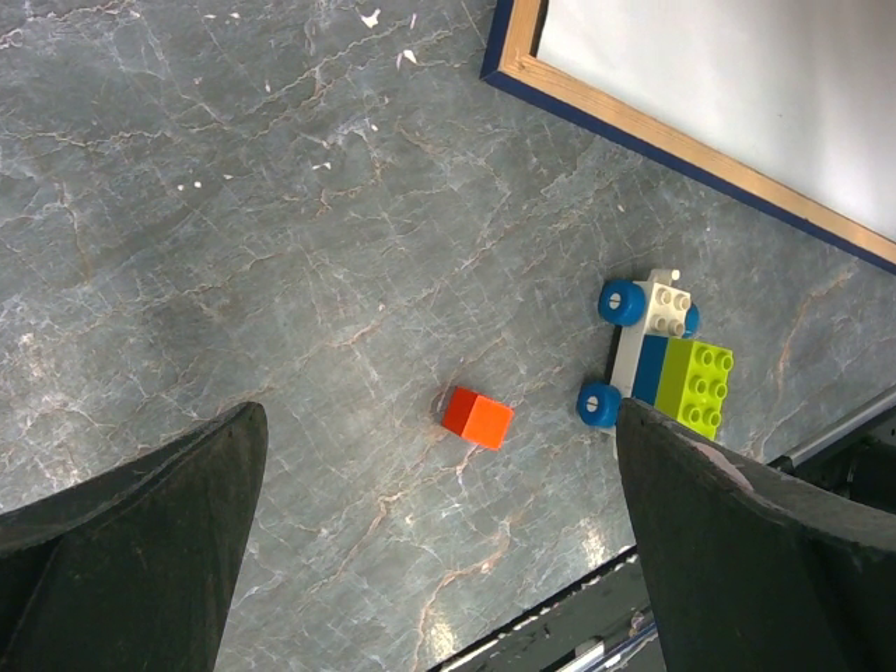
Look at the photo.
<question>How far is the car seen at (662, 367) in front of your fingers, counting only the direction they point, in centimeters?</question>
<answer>12.4cm.</answer>
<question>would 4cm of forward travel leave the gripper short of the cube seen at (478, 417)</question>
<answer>Yes</answer>
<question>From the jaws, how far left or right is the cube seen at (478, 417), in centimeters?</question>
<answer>1.9cm to the right, roughly.</answer>
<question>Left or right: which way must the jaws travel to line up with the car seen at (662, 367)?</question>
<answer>Right, as far as I can tell.</answer>
